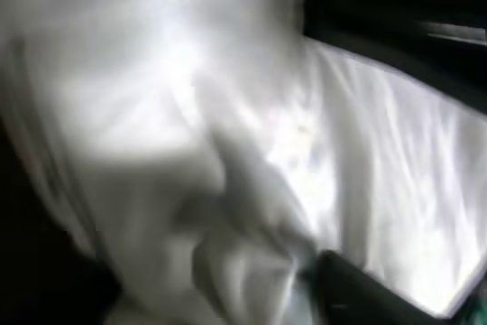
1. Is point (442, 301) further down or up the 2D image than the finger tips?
down
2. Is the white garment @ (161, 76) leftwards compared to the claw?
yep
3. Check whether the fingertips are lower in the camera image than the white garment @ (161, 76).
yep
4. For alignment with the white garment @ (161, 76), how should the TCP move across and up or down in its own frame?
0.6 inches left, 2.3 inches up
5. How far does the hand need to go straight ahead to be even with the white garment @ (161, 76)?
approximately 0.7 inches
